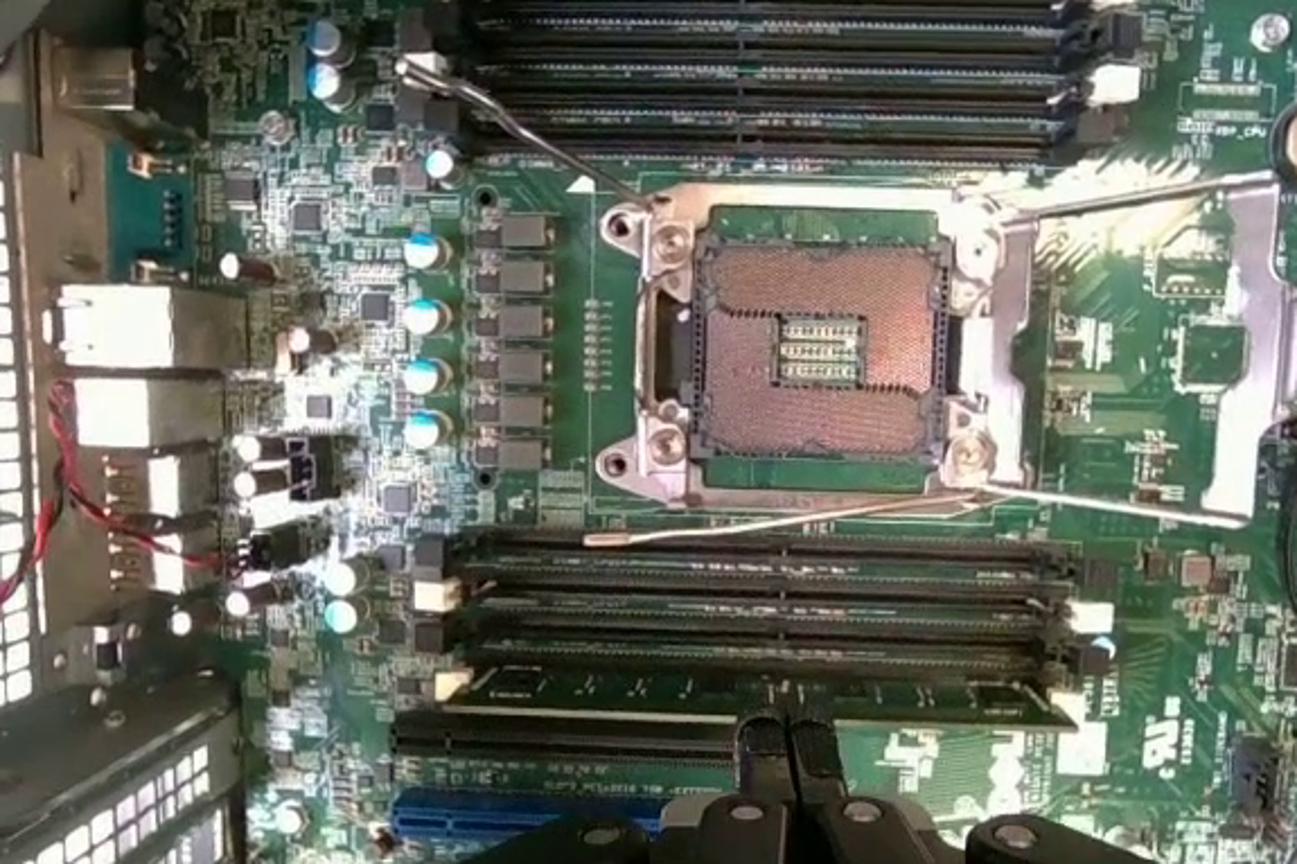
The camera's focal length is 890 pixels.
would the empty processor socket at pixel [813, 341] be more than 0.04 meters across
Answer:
yes
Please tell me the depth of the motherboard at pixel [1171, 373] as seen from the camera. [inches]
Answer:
8.1 inches, roughly.
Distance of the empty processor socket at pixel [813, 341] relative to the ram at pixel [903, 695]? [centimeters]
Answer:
Just about 8.4 centimeters.
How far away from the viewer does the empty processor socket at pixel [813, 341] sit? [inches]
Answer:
The depth is 8.1 inches.
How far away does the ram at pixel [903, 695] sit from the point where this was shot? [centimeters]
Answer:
The depth is 20.2 centimeters.
